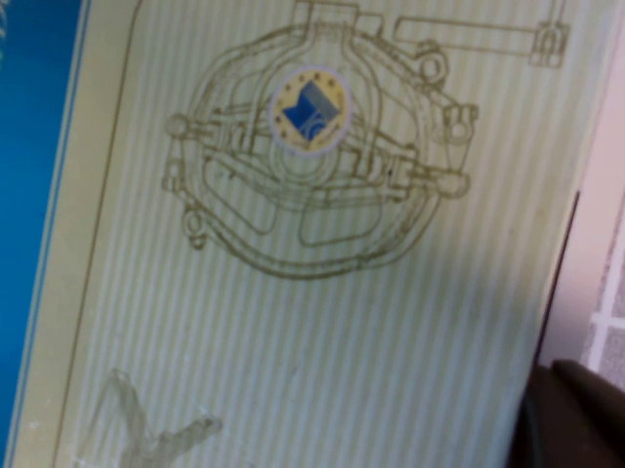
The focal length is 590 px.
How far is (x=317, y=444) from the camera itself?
0.414 ft

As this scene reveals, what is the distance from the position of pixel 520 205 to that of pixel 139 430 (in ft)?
0.327

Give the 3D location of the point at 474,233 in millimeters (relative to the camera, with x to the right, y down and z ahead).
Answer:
(31, -3, 114)

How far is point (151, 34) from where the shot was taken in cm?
13.5

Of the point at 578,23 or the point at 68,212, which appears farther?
the point at 68,212

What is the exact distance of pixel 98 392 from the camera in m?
0.146

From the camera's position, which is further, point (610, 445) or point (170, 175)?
point (170, 175)

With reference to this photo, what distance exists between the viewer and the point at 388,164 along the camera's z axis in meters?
0.117

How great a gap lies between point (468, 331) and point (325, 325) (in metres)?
0.029

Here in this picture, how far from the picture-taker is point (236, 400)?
13.2 centimetres

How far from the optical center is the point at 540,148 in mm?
111

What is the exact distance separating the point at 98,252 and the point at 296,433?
64 mm

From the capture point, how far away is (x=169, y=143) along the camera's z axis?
133 millimetres

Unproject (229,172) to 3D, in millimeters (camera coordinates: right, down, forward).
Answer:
(-18, -16, 129)

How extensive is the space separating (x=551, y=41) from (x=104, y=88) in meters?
0.098

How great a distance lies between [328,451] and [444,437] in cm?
2.5

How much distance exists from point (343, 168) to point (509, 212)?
0.033 m

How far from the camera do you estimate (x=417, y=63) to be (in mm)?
114

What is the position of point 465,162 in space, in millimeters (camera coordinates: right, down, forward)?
(30, -16, 113)

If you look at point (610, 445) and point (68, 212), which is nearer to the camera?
point (610, 445)

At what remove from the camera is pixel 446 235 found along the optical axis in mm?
115
